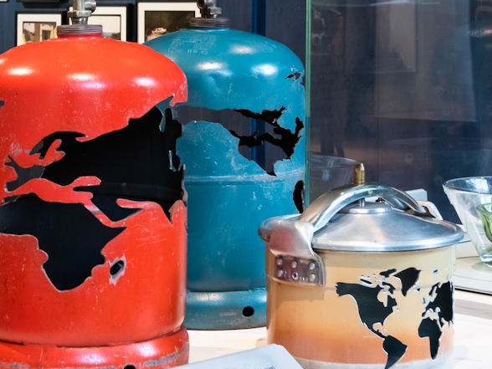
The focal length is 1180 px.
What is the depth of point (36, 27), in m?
7.418
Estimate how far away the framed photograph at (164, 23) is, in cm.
674.2
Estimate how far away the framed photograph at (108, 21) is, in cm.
702.3
